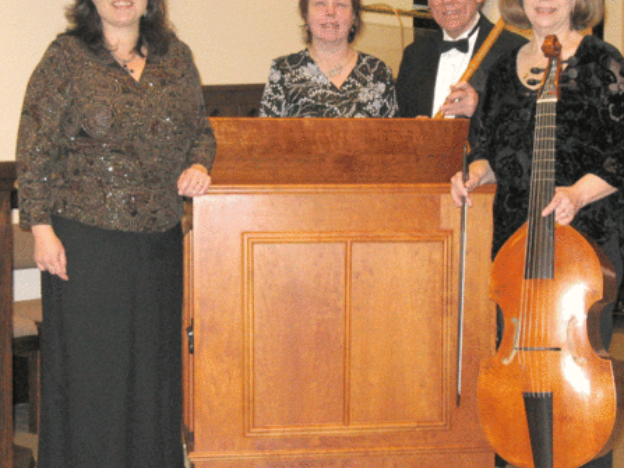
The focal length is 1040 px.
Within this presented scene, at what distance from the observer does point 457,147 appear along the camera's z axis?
2.84m

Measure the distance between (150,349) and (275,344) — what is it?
13.4 inches

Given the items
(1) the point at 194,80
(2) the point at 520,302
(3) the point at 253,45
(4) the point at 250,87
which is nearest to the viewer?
(2) the point at 520,302

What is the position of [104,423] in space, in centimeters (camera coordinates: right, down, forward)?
(-55, 51, 280)

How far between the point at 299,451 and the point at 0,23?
3120 millimetres

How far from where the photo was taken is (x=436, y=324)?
9.56 ft

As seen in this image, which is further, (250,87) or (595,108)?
(250,87)

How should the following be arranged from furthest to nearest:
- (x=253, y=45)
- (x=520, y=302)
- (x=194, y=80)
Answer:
(x=253, y=45), (x=194, y=80), (x=520, y=302)

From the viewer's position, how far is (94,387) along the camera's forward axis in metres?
2.79

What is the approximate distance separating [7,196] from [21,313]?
155 centimetres

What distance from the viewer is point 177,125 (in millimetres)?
2824

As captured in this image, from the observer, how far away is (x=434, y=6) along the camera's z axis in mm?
3554

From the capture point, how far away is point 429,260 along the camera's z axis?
290 centimetres

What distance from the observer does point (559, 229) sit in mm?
2498

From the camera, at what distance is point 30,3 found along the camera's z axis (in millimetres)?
5204

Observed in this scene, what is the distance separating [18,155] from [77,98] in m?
0.21

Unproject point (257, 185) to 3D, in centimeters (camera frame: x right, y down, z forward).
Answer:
(-15, -13, 282)

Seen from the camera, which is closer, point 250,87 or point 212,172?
point 212,172

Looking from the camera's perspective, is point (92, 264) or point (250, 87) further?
point (250, 87)

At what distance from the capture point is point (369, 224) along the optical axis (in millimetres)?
2869

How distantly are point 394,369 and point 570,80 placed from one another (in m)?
0.93

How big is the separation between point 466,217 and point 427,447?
0.66 m

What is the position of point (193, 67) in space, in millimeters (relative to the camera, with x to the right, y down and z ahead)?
(-332, -465, 2939)
